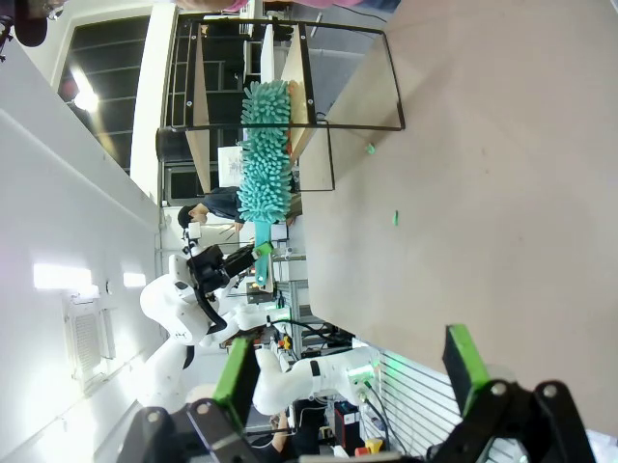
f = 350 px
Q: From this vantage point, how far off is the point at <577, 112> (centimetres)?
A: approx. 22.8 centimetres
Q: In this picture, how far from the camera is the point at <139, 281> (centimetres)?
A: approx. 444.6 centimetres
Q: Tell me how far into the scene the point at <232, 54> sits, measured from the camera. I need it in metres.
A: approx. 5.271 metres
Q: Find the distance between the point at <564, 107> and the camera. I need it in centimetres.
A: approx. 24.3 centimetres
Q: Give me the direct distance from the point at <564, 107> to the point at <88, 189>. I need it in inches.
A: approx. 146.0 inches
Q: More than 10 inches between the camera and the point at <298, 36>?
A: yes
